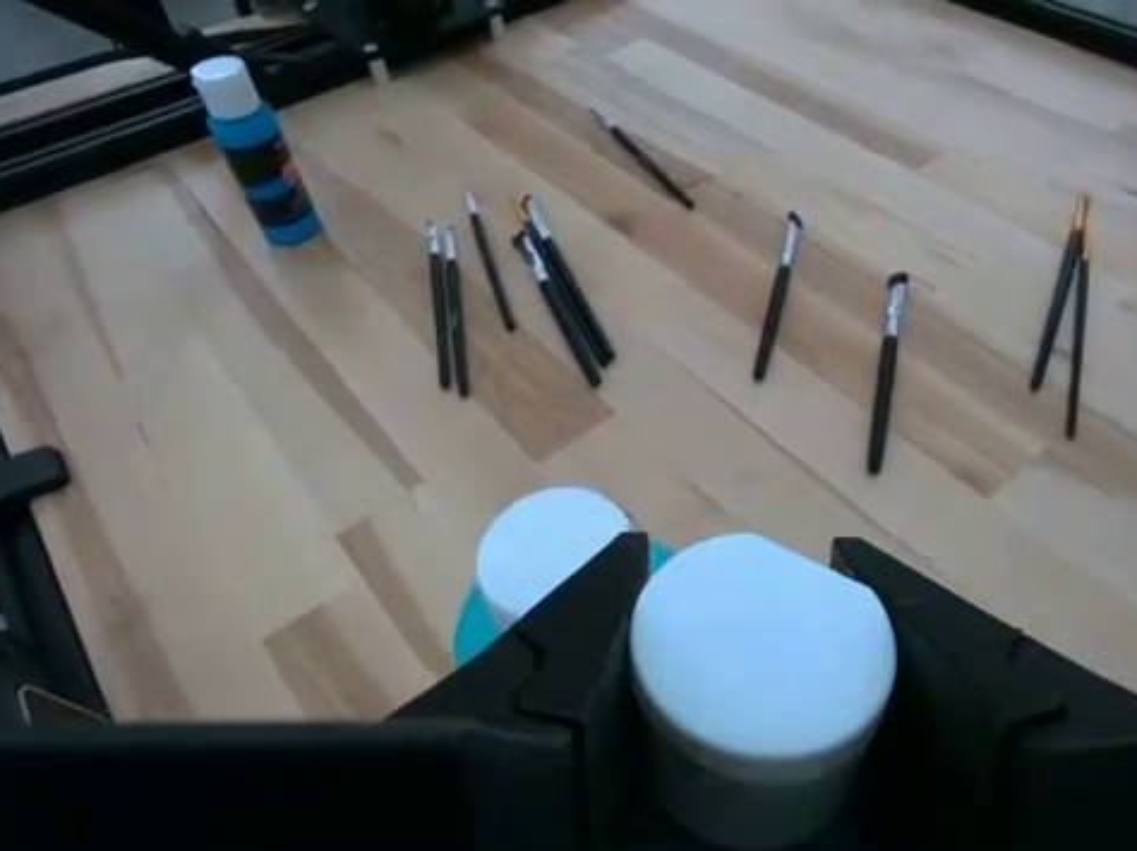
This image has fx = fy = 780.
If only the right half of the picture were blacked out, would the blue bottle at pixel (243, 121) be mostly blacked out too?
Answer:
No
Someone sees this photo reflected in a mirror. Which half, right or left, should they look at to find the blue bottle at pixel (243, 121)?
Answer:
Right
